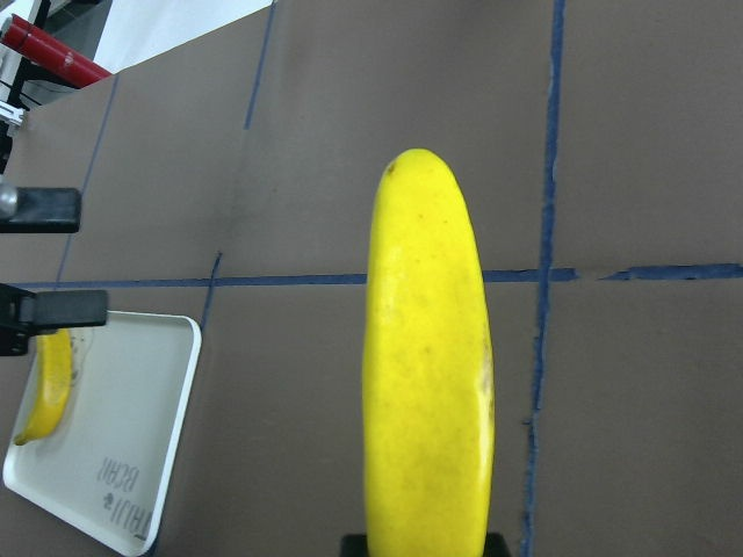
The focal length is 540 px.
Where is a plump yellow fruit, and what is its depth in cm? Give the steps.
Position in the image: (430, 411)
Endpoints: (365, 352), (491, 352)
Span in the image = 491 − 365 = 126 px
Actual span ≈ 2.9 cm
Depth = focal length × actual span / span in the image = 540 × 2.9 / 126 = 12.4 cm
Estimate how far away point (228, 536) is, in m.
0.523
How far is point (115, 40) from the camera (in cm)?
122.6
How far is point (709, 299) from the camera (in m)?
0.348
